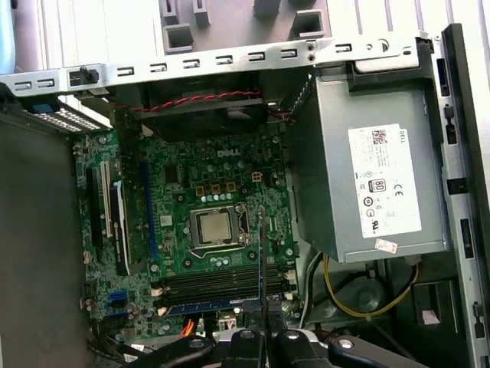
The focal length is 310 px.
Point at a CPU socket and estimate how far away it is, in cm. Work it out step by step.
Position in the image: (217, 226)
Opposite edges: (191, 229), (247, 224)
Size in pixels = sqrt((247 - 191)^2 + (229 - 224)^2) = 56 px
Physical size ≈ 6.5 cm
Distance = focal length * physical size / size in pixels = 310 * 6.5 / 56 = 36.0 cm
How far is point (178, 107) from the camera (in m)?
0.21
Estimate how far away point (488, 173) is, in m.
0.20
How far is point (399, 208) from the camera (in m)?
0.21
